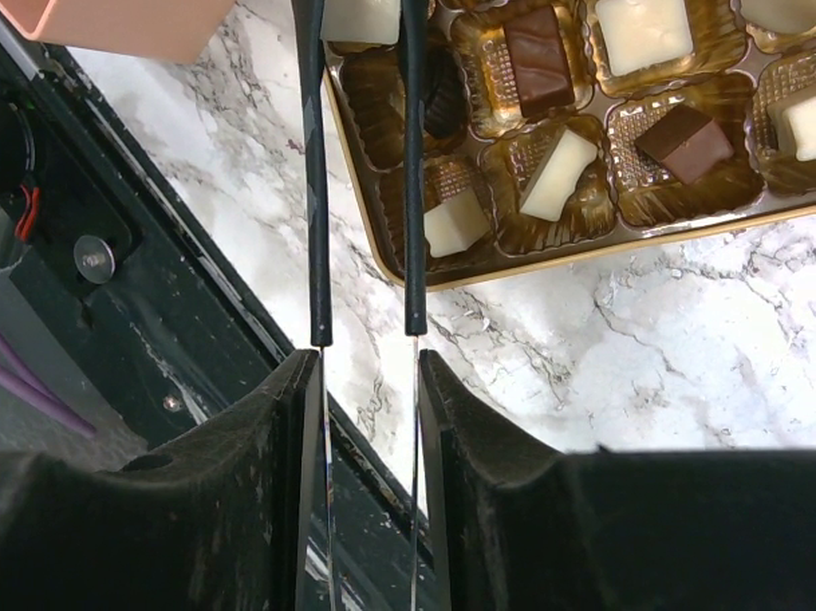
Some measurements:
The side offset from the fingertips to the gold tray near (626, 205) works out to 0.095 m to the right.
The lateral shift required before the jaws line up with the chocolate near (686, 141) is 0.105 m to the right.
Depth-wise, along the approach, the gold tray lies in front of the fingers by 0.070 m.
